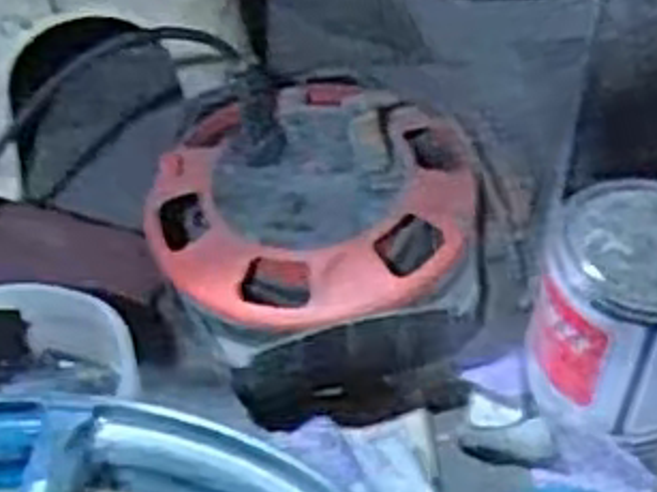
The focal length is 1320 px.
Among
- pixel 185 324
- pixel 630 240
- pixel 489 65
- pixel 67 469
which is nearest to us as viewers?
pixel 67 469

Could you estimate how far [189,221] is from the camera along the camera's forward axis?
788mm

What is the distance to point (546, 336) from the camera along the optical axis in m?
0.747

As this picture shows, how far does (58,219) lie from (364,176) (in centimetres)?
19.3

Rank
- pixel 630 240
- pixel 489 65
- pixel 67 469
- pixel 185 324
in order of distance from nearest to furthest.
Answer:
pixel 67 469, pixel 630 240, pixel 185 324, pixel 489 65

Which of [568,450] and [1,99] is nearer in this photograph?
[568,450]

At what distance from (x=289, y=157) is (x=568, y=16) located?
313 millimetres

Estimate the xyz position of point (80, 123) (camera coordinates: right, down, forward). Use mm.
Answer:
(-174, -86, 922)

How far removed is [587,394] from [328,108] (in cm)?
25.3

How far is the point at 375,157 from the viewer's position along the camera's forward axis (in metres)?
0.788

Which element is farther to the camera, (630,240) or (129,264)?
(129,264)

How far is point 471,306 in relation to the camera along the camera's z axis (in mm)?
760

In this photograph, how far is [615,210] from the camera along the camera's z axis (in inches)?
28.37

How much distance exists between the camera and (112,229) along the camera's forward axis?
845 millimetres

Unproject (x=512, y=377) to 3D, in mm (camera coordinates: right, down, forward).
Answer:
(107, 77, 771)

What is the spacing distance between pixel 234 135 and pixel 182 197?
58mm

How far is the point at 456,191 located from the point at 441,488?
0.578 ft

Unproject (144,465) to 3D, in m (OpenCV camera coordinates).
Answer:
(-0.079, 0.094, 0.565)

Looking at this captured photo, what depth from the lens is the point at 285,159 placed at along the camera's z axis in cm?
81.0

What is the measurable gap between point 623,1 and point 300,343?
0.897 ft

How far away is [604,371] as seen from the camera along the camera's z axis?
713 millimetres

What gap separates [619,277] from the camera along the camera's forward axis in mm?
687
